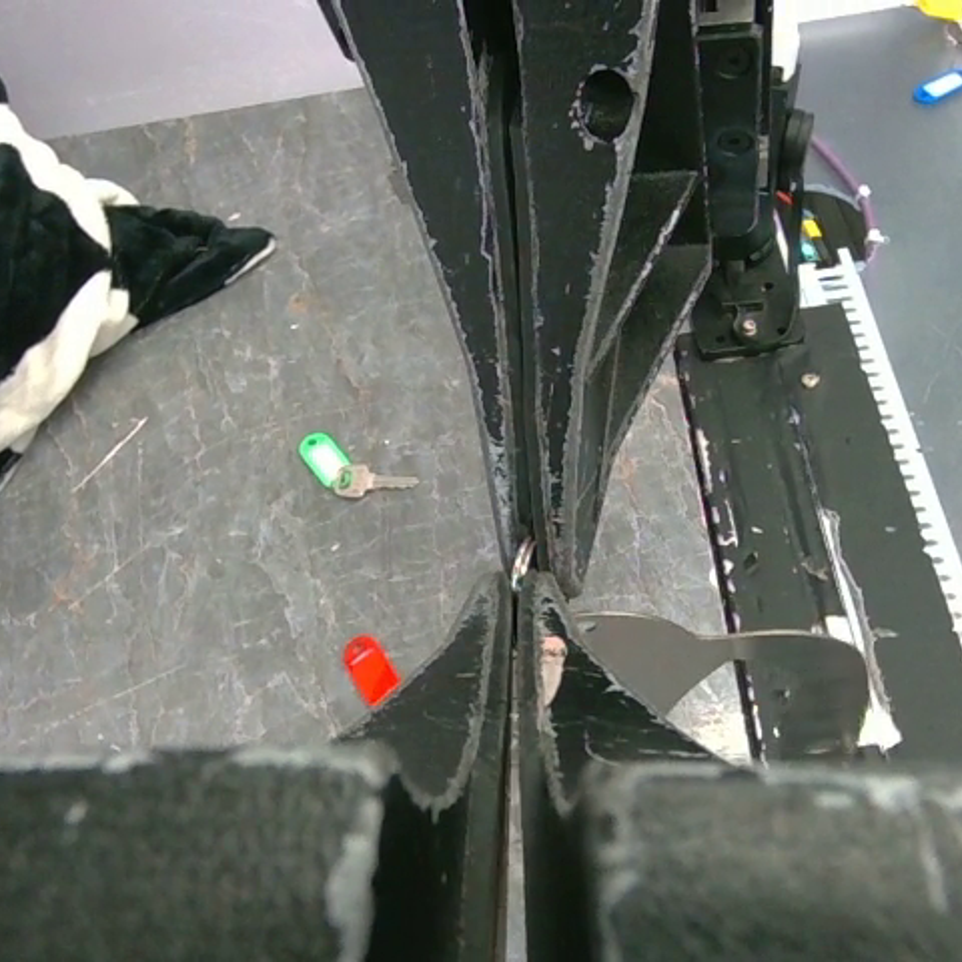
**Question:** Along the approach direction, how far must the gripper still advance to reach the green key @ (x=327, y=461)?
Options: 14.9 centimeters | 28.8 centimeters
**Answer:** 28.8 centimeters

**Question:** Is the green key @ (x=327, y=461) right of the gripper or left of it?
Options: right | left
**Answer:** left

